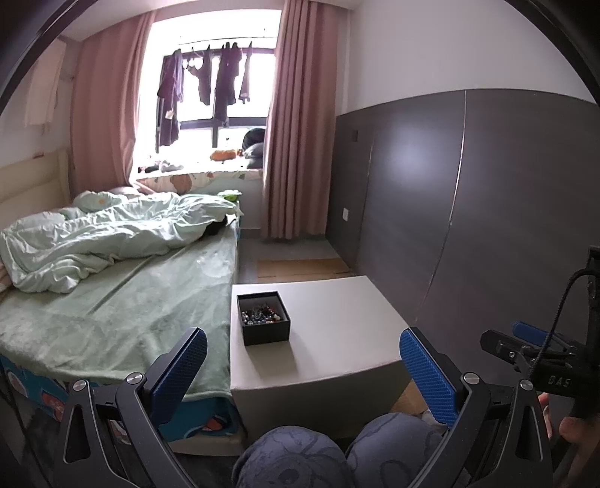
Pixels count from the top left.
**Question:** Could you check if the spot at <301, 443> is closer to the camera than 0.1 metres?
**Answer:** Nope

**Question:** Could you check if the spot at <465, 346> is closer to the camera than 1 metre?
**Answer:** Yep

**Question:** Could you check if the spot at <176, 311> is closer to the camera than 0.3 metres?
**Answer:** Nope

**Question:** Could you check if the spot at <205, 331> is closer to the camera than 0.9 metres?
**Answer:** Yep

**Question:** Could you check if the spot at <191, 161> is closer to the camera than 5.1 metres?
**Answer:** Yep

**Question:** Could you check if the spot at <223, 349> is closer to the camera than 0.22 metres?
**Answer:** Nope

